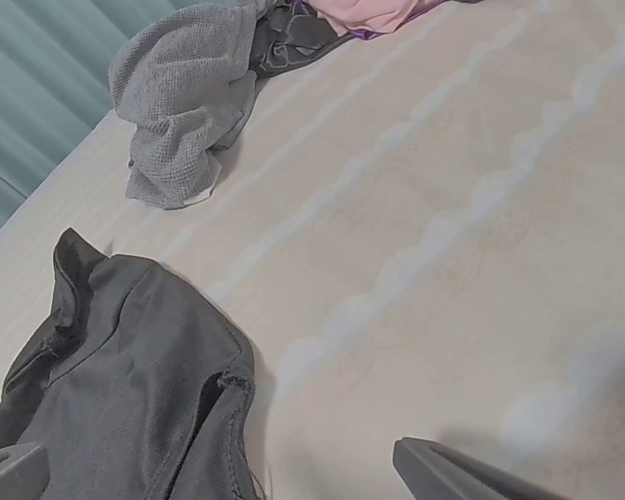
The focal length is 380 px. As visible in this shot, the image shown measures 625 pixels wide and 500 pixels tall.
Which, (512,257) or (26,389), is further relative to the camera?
(26,389)

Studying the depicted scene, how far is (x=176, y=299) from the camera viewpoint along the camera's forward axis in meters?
0.215

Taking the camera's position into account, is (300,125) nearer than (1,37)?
Yes

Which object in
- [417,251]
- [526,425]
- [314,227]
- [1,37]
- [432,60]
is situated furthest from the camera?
[1,37]

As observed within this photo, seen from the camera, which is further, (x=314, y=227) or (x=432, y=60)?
(x=432, y=60)

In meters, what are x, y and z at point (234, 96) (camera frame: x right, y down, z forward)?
(-0.073, -0.153, 0.360)

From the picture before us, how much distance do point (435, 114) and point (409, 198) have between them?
2.55 inches

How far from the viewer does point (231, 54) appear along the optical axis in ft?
1.179

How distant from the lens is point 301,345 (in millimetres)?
165

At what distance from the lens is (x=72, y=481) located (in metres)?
0.161

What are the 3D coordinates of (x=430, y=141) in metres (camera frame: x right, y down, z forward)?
(0.065, -0.057, 0.205)

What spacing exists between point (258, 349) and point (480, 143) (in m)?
0.147

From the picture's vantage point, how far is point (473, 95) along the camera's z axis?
209mm

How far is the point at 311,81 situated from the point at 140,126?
0.162 metres

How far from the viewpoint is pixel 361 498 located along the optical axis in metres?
0.115

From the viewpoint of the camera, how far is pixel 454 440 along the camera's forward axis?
0.114m

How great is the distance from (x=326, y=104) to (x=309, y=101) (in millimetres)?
23

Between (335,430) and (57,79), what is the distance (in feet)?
5.137

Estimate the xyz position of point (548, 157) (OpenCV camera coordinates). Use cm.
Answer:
(10.6, -4.0, 16.0)

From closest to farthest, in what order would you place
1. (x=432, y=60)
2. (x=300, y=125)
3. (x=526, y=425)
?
(x=526, y=425)
(x=432, y=60)
(x=300, y=125)

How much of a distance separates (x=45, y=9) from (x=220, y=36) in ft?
4.080

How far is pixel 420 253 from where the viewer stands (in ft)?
0.544

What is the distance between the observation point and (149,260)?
10.16 inches
